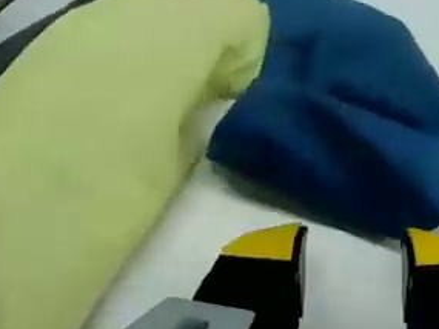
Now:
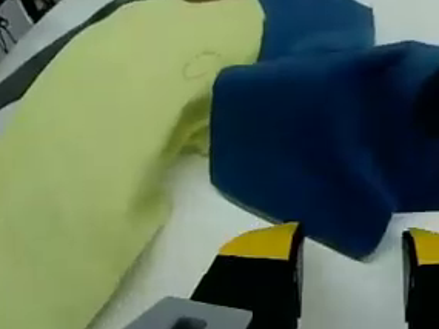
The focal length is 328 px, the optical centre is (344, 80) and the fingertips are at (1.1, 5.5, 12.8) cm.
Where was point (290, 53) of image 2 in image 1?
[292, 41]
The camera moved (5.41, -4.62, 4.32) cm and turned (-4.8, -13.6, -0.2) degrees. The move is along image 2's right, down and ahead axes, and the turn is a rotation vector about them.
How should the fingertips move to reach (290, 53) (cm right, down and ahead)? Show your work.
Match in image 1: (292, 41)
Lens distortion: small
Corrected for the turn = (292, 41) rotated by (4.8, 13.6, 0.2) degrees = (370, 13)
Disparity in x = 370 − 290 = 80 px
Pixels from centre = 370 − 344 = 26 px
Depth = (focal length × move right − pixels from centre × move ahead) / disparity = (328 × 5.41 − 26 × 4.32) / 80 = (1774.48 − 112.32) / 80 = 1662.16 / 80 = 20.8 cm
Right of the camera = (x − centre x) × depth / focal length = (290 − 344) × 20.8 / 328 = -3.4 cm
Down from the camera = (y − centre y) × depth / focal length = (53 − 80) × 20.8 / 328 = -1.7 cm
From the fingertips = (right, down, depth) − fingertips = (-3.4, -1.7, 20.8) − (1.1, 5.5, 12.8) = (-4.5, -7.2, 8.0) cm
Between the fingers? no
